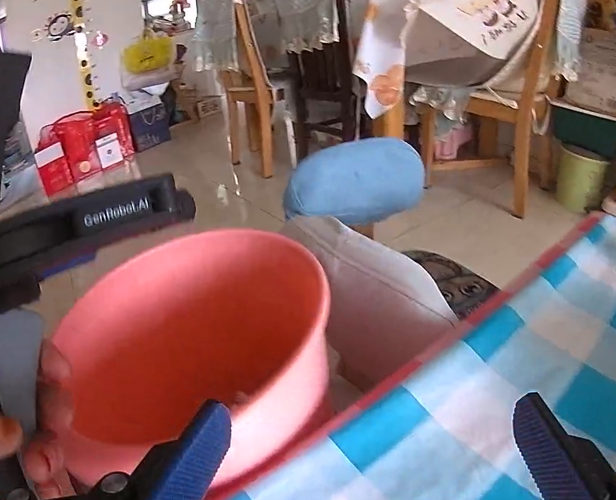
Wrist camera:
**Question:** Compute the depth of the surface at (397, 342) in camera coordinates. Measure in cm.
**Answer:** Approx. 30.6 cm.

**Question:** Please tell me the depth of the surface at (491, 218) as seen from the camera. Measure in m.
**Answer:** Approx. 1.288 m.

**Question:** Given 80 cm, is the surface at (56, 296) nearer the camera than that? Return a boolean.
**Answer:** False

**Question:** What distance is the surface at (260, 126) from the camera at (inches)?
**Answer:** Approx. 66.8 in.

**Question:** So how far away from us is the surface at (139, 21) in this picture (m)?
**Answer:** Approx. 2.585 m.

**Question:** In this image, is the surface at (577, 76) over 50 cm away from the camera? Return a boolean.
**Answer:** True

